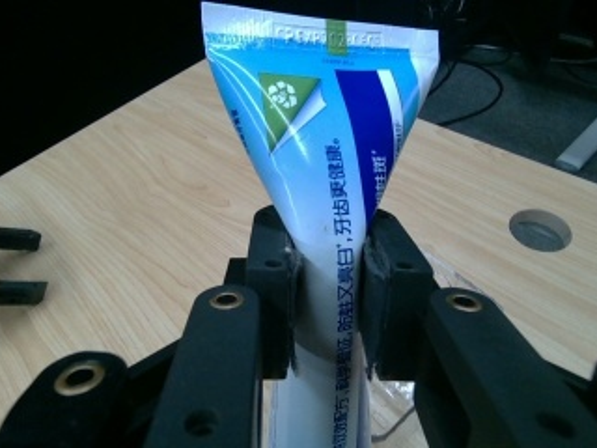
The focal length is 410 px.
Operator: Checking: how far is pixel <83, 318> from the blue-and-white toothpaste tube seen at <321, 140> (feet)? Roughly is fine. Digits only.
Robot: 1
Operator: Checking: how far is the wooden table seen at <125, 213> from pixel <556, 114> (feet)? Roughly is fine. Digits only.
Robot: 5
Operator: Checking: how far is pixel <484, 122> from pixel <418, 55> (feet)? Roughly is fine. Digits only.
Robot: 5
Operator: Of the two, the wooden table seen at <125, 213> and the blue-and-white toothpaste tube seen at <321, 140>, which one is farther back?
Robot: wooden table
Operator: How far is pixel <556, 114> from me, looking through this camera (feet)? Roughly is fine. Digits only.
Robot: 5
